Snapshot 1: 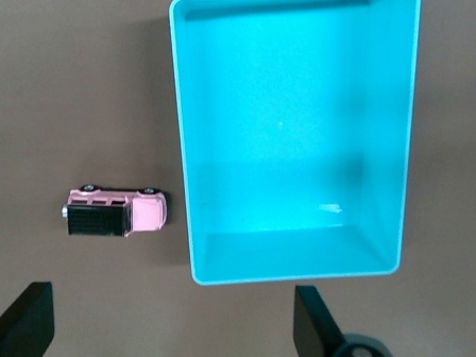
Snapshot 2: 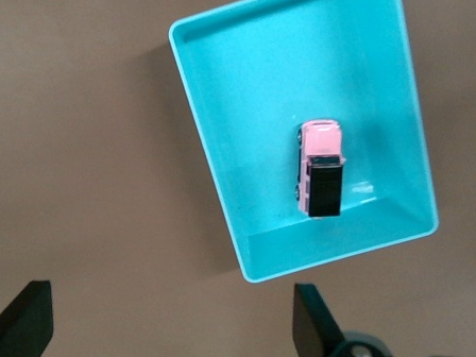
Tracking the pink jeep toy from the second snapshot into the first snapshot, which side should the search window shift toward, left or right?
left
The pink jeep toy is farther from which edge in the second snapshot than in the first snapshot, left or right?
left
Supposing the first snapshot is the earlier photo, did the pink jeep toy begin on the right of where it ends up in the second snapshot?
no
